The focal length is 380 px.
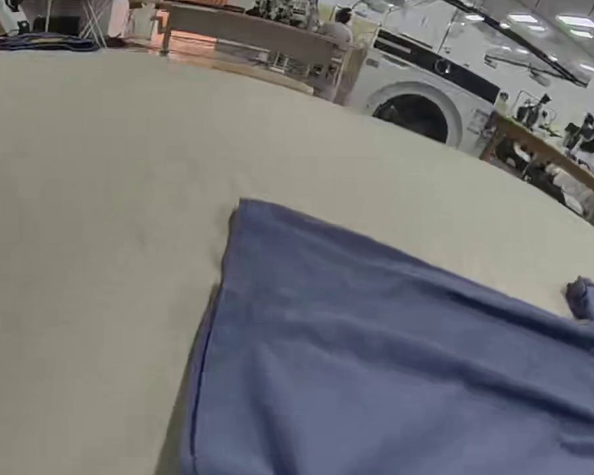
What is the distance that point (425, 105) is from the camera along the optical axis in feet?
5.053

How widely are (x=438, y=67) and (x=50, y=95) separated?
1421mm

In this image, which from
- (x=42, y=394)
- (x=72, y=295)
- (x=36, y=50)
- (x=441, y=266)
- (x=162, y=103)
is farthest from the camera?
(x=36, y=50)

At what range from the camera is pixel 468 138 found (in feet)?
5.192

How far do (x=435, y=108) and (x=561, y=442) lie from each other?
5.094ft

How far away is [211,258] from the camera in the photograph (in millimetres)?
276

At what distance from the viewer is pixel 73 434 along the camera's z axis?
5.56 inches

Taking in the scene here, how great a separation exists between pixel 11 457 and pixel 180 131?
41.9 cm

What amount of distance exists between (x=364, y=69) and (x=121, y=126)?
1.269 m

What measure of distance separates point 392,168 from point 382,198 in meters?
0.160

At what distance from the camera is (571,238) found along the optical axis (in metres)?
0.795

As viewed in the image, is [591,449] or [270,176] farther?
[270,176]

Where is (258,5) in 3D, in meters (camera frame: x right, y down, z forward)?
(-0.170, -1.110, 1.604)

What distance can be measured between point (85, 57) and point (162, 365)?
865 millimetres

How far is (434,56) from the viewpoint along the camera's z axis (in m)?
1.415

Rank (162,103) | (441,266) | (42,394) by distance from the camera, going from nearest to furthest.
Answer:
(42,394)
(441,266)
(162,103)

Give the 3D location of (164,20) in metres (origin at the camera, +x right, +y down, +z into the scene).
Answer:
(-0.592, -1.047, 1.557)

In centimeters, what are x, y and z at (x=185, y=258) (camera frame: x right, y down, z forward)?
(-8.0, 1.3, 26.7)

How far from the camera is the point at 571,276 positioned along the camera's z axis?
551 millimetres

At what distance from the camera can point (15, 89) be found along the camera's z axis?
1.588 feet

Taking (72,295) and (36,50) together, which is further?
(36,50)

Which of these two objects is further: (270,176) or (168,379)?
(270,176)

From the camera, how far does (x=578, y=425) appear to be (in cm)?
24.9
